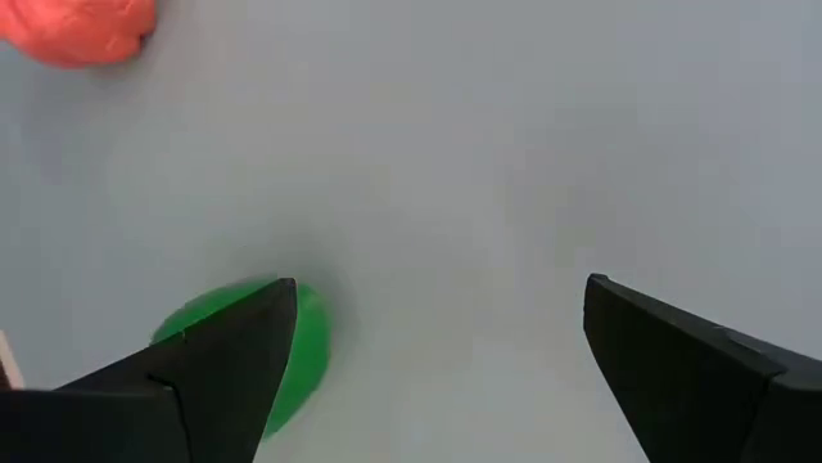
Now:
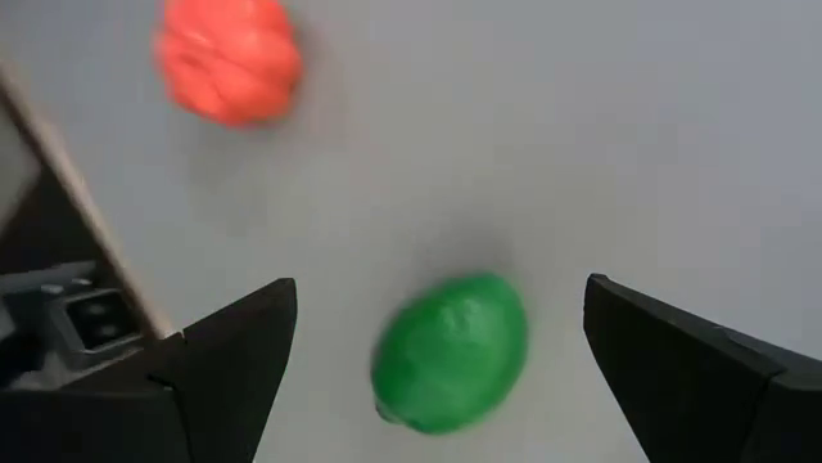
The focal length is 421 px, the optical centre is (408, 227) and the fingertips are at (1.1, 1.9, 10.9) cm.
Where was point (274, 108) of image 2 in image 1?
[119, 55]
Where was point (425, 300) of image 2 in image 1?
[214, 299]
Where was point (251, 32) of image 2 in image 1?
out of view
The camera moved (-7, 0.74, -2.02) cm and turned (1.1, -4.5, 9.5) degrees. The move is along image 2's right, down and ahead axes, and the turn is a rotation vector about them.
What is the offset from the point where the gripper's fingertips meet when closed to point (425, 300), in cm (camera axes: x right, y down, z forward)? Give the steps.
Same point in image 1: (214, 299)
Lens distortion: small
With the camera's turn undone = (214, 299) rotated by (-1.1, 4.5, -9.5) degrees = (267, 333)
Shift in x = 267 - 425 = -158 px
Pixels from centre = 267 - 408 = -141 px
Depth = (focal length * move right - pixels from centre * move ahead) / shift = (421 * (-7) - (-141) * (-2.02)) / (-158) = (-2947 - 284.82) / (-158) = -3231.82 / (-158) = 20.5 cm
Right of the camera = (x - centre x) * depth / focal length = (425 - 408) * 20.5 / 421 = 0.8 cm
Down from the camera = (y - centre y) * depth / focal length = (300 - 227) * 20.5 / 421 = 3.6 cm
From the fingertips = (right, down, depth) - fingertips = (0.8, 3.6, 20.5) - (1.1, 1.9, 10.9) = (-0.3, 1.7, 9.6) cm
If I closed now, would that point be between the fingertips? no
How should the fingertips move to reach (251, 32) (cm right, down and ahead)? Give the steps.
Same point in image 1: out of view, so can't triangulate
Estimated depth: about 20.9 cm
Right of the camera: about -7.9 cm
Down from the camera: about -9.8 cm
From the fingertips = (right, down, depth) - fingertips = (-7.9, -9.8, 20.9) - (1.1, 1.9, 10.9) = (-9.0, -11.7, 10.0) cm
If I closed now, would that point be between the fingertips? no
